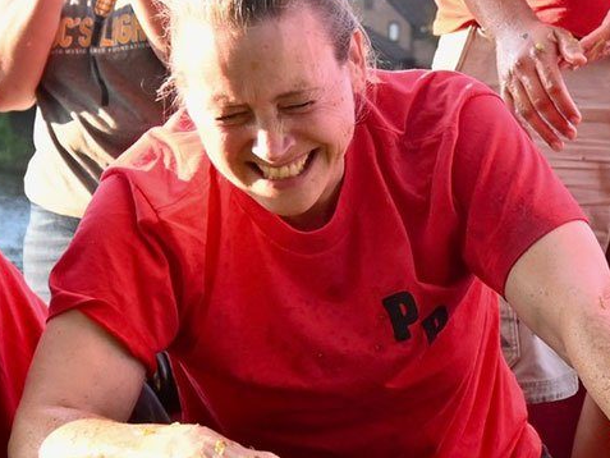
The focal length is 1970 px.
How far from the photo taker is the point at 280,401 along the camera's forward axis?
8.77ft

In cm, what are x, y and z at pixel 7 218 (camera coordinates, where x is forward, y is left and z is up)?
(1339, 191, 7)

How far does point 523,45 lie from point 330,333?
856 millimetres

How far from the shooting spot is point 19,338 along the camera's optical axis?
108 inches

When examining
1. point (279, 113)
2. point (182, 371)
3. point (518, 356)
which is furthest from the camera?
point (518, 356)

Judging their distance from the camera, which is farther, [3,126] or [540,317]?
[3,126]

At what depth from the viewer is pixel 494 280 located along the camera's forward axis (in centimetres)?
246

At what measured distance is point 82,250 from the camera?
8.14 ft

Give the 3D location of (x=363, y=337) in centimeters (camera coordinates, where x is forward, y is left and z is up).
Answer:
(261, -8, -14)

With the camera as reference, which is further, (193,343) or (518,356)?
(518,356)

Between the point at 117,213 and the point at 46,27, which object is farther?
the point at 46,27

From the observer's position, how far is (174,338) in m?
2.63

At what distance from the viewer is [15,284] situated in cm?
278

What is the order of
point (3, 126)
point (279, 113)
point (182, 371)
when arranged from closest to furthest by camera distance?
point (279, 113), point (182, 371), point (3, 126)

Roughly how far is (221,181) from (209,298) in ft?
0.51

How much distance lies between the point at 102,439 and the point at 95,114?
153 cm

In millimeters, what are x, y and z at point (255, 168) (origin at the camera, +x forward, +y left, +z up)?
(2416, 58, 73)

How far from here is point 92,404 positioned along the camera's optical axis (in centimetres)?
241

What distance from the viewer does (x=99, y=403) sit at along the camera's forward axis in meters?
2.42

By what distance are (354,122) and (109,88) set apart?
128 centimetres

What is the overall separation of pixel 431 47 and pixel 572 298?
8.57 m

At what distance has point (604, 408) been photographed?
224 centimetres

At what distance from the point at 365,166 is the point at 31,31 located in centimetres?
116
